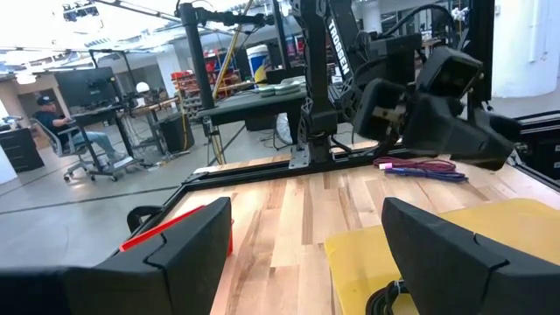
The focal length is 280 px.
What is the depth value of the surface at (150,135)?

Maybe 3961 millimetres.

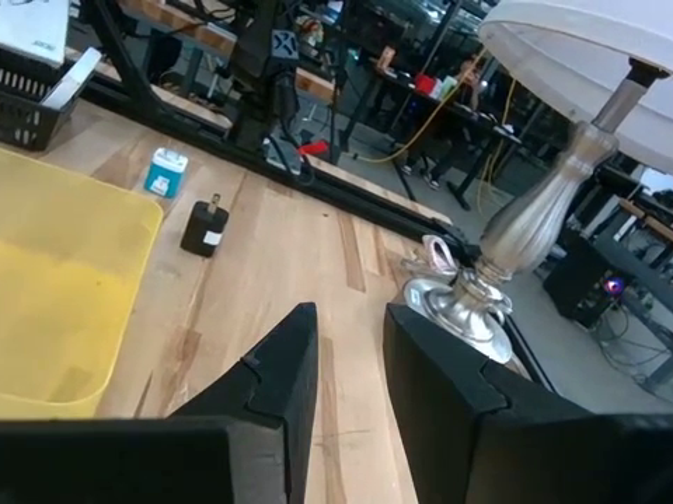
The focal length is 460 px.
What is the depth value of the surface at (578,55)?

Maybe 449 millimetres.

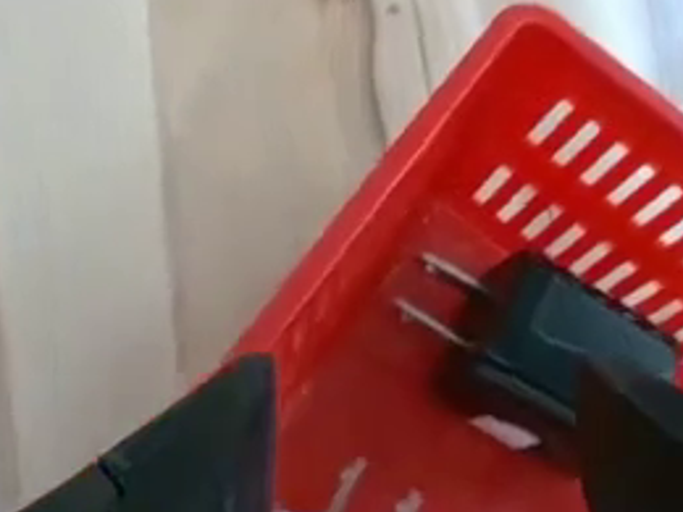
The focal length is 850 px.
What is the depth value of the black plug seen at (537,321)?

Maybe 183 millimetres.

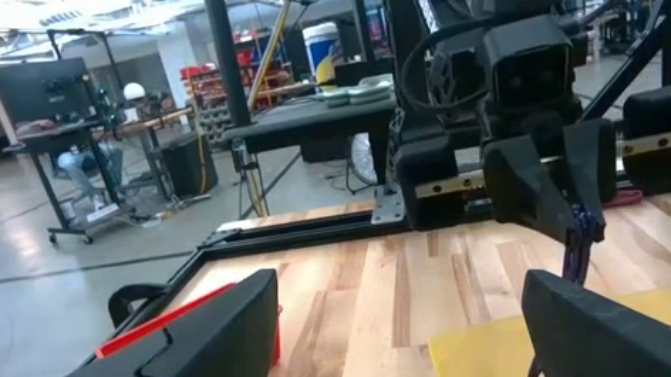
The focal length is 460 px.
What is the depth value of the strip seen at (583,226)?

Maybe 222 millimetres.

